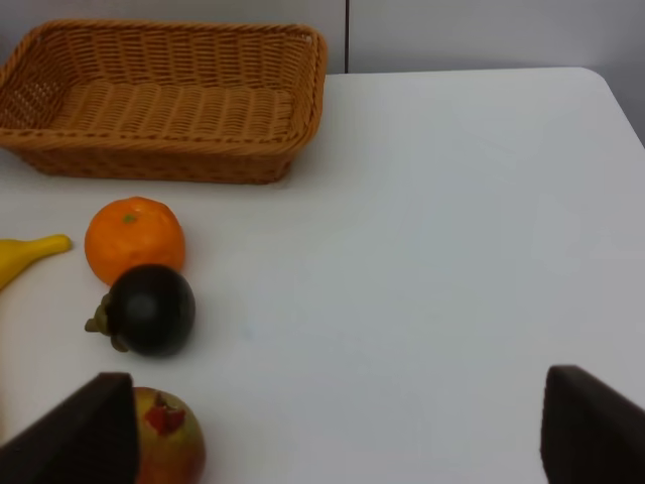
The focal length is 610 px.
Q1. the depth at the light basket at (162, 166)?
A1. approx. 52.6 centimeters

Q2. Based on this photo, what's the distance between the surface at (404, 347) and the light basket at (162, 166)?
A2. approx. 25.9 centimeters

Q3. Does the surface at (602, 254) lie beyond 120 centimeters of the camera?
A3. nope

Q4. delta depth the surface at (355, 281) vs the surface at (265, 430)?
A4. approx. 8.0 centimeters

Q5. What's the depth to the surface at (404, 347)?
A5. approx. 43.0 centimeters

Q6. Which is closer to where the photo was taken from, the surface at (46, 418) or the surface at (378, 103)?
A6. the surface at (46, 418)

